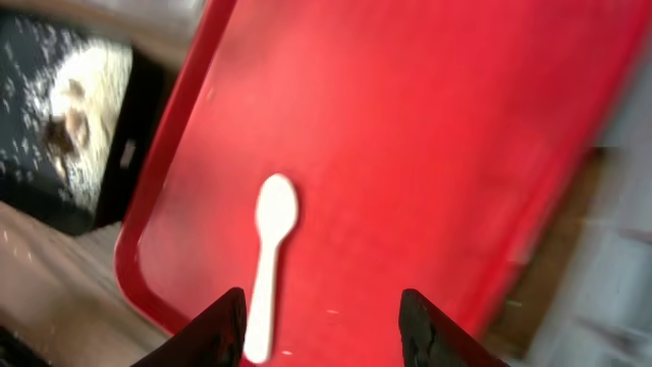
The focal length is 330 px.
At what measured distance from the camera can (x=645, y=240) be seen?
0.163 meters

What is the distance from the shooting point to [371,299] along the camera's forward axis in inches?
9.99

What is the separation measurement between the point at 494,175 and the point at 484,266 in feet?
0.209

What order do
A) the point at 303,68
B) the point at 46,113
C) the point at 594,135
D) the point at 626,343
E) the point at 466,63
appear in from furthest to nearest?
the point at 46,113 > the point at 303,68 > the point at 466,63 > the point at 594,135 > the point at 626,343

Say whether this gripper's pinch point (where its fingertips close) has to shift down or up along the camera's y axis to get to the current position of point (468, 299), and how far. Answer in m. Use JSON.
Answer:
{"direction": "down", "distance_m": 0.048}

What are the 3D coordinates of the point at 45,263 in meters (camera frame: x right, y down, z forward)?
(-0.302, 0.088, 0.355)

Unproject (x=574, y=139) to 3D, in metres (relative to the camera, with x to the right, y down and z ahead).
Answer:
(0.162, -0.028, 0.211)

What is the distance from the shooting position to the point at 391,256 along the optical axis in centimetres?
24.9

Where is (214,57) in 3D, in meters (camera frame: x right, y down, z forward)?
(-0.095, -0.110, 0.290)

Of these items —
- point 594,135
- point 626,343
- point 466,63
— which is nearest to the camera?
point 626,343

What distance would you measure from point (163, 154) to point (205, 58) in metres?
0.093

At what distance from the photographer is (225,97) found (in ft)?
0.942

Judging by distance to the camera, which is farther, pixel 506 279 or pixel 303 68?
pixel 303 68

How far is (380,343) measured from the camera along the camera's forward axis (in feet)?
0.827

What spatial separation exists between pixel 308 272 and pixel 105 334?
233mm

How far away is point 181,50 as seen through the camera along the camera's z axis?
0.978 feet

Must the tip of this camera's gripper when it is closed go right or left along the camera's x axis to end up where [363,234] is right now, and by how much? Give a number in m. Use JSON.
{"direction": "right", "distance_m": 0.031}

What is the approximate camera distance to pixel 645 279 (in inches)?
6.36

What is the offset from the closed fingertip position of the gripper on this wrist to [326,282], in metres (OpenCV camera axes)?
(0.003, 0.045, 0.169)

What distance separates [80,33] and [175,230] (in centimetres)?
22.6

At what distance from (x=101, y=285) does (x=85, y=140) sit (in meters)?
0.148

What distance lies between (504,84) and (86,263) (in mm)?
416

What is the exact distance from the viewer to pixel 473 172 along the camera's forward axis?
233 millimetres

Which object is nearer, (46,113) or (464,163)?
(464,163)

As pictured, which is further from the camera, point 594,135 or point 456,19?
point 456,19

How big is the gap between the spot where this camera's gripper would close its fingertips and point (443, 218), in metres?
0.169

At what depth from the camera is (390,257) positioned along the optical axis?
0.249 meters
